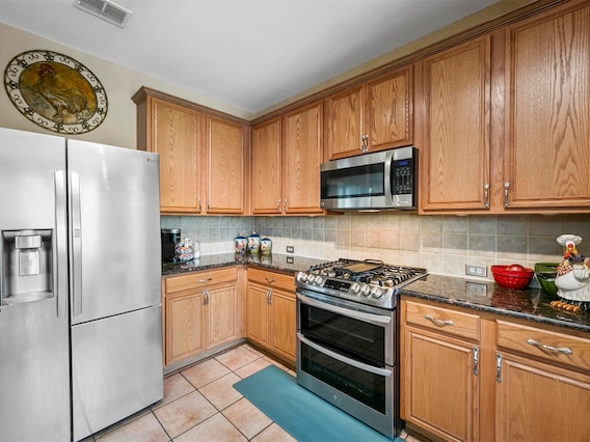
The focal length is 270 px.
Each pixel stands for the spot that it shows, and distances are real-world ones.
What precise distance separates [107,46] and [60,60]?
1.17 feet

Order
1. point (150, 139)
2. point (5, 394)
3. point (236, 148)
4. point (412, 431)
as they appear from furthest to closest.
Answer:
point (236, 148)
point (150, 139)
point (412, 431)
point (5, 394)

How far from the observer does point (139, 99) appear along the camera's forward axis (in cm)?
228

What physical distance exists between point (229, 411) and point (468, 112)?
8.04 feet

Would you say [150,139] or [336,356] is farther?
[150,139]

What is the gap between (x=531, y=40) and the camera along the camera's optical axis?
4.79ft

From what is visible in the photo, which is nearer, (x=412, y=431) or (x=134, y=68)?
(x=412, y=431)

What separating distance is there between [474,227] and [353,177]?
2.91ft

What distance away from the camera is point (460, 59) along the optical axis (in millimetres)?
1674

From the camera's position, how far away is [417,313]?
1.57 metres

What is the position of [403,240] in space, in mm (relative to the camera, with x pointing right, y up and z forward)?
(870, -156, 2234)

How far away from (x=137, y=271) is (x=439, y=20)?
8.58 feet

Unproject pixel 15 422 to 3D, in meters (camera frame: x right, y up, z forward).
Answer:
(-1.43, -1.03, 1.32)

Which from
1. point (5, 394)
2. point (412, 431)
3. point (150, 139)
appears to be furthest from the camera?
point (150, 139)

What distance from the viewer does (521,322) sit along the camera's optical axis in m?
1.28

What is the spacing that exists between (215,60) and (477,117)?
1964 millimetres

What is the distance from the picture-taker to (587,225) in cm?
157

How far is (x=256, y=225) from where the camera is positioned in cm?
342

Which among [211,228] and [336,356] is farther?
[211,228]

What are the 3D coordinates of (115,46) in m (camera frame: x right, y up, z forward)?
(-1.38, 1.34, 2.01)

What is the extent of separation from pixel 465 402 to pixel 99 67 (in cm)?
338

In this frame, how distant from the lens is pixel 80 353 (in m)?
1.52

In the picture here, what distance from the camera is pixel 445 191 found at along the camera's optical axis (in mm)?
1752
